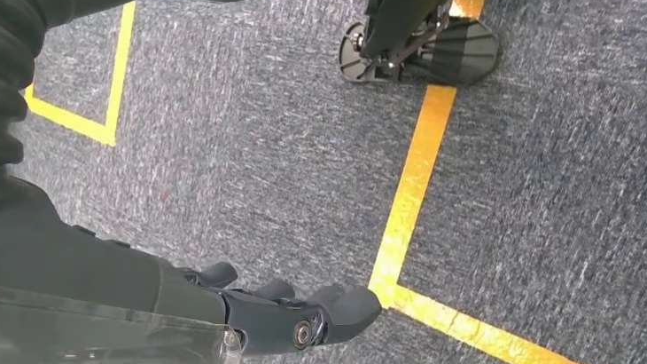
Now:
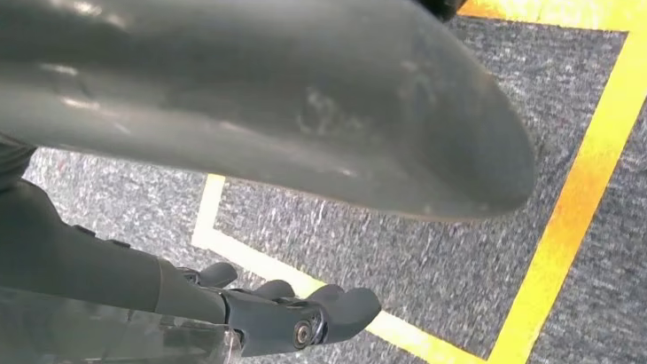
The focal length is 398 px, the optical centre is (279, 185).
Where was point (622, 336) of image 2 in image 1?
out of view
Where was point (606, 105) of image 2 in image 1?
out of view
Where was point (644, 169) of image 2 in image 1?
out of view
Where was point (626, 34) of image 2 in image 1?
out of view
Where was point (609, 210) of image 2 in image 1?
out of view
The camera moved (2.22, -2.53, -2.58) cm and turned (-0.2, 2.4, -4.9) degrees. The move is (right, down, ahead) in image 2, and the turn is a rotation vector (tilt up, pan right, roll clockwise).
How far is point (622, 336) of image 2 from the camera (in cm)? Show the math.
Same point in image 1: out of view, so can't triangulate
Depth by eye ≈ 50.3 cm
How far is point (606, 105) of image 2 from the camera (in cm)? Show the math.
Same point in image 1: out of view, so can't triangulate
Depth by eye ≈ 51.8 cm
